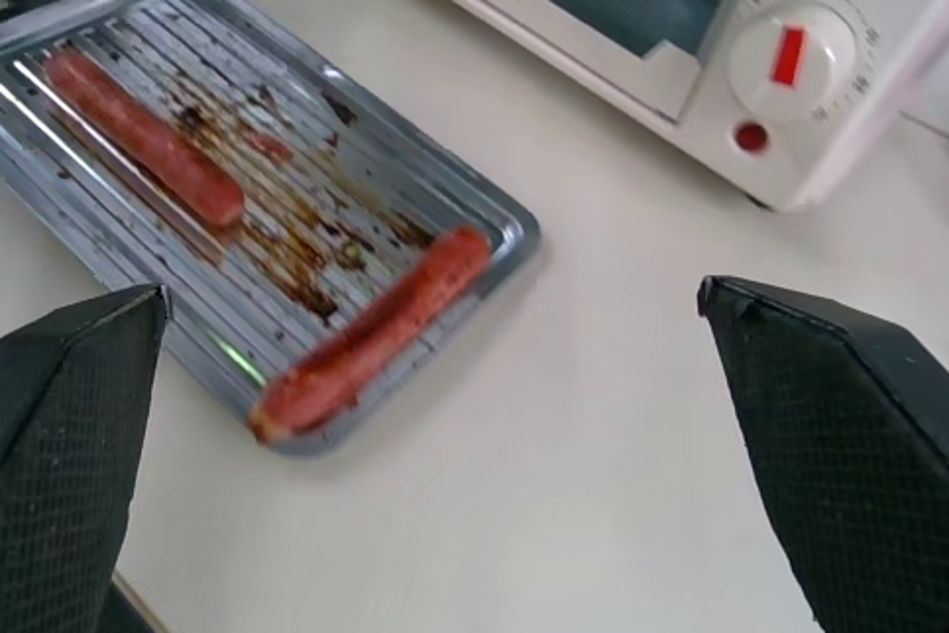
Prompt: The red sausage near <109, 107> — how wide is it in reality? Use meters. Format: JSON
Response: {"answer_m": 0.019}

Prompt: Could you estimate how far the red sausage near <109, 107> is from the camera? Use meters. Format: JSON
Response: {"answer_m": 0.326}

